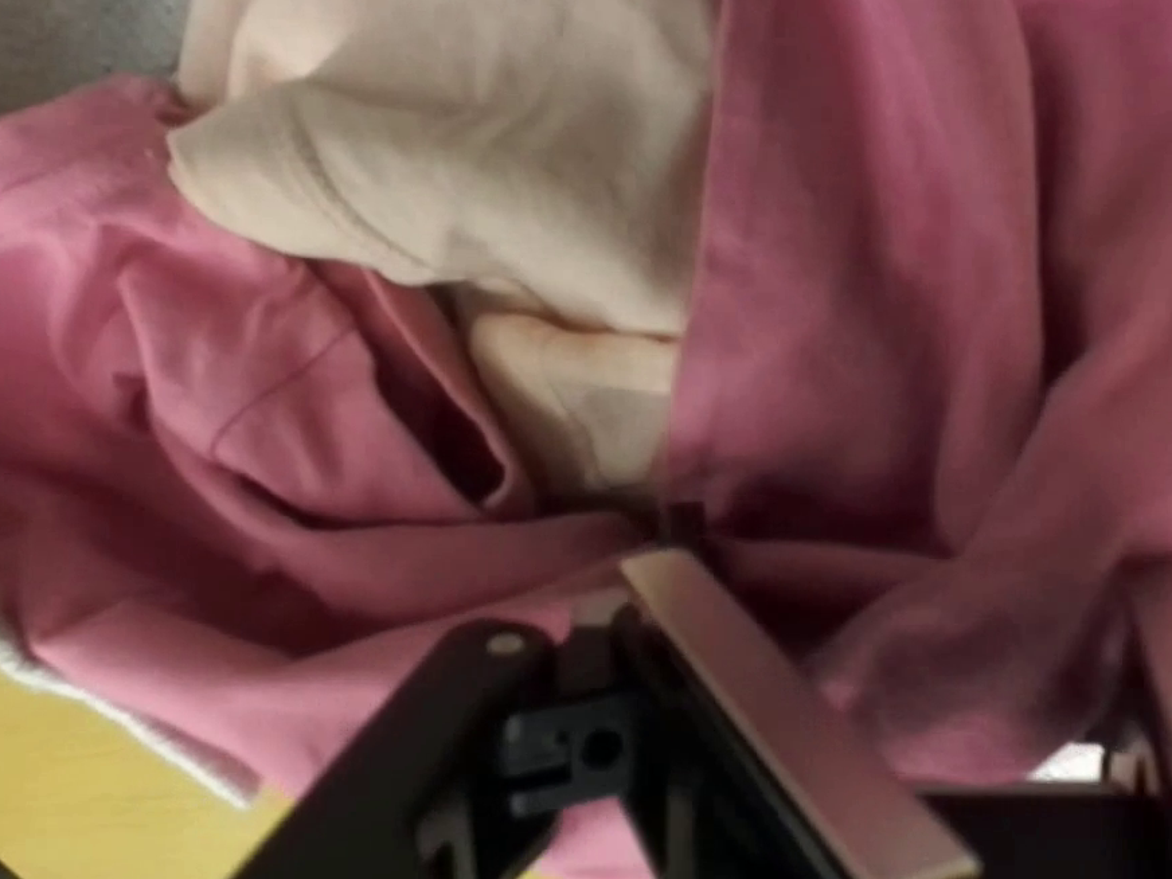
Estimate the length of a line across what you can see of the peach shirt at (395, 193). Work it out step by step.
True size ≈ 8.8 cm
Edges: (170, 176), (698, 218)
Size in the image = √((698 − 170)² + (218 − 176)²) = 530 px
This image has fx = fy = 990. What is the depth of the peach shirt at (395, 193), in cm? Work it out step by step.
Depth = focal length × true size / size in the image = 990 × 8.8 / 530 = 16.4 cm
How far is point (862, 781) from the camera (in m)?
0.085
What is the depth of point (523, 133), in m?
0.157
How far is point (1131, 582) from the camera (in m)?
0.129
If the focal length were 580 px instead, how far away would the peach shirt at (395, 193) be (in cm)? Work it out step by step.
Depth = focal length × true size / size in the image = 580 × 8.8 / 530 = 9.6 cm
